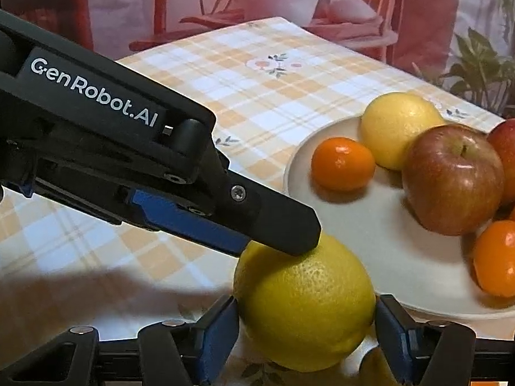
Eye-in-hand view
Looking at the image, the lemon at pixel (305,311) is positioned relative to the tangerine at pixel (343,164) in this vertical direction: down.
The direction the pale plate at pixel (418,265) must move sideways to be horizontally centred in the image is left.
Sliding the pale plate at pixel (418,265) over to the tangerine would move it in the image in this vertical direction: up.
